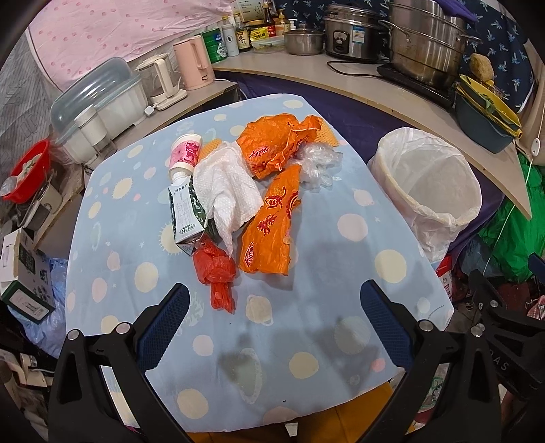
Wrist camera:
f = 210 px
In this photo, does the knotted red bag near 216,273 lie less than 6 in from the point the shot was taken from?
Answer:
no
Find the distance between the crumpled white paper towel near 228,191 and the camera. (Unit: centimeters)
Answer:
24.6 cm
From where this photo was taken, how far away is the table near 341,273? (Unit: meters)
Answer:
0.261 m
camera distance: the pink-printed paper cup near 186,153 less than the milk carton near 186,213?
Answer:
no
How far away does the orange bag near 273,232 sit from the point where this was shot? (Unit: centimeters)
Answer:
22.4 cm
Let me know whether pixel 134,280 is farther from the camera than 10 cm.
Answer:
yes
